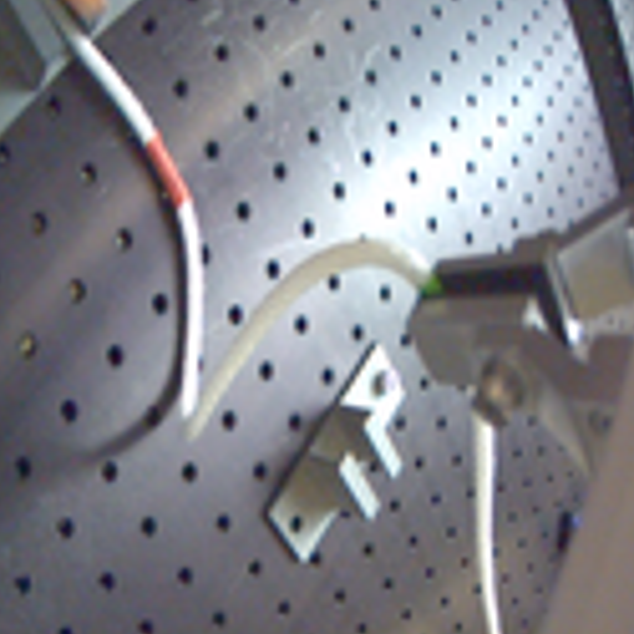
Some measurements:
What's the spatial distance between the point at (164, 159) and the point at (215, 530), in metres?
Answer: 0.121 m
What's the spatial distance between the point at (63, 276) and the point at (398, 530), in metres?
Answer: 0.205 m
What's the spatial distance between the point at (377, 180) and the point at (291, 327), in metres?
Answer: 0.079 m
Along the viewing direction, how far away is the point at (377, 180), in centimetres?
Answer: 28.0 cm
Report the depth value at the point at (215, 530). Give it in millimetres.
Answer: 227 mm
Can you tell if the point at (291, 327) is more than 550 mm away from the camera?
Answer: nope
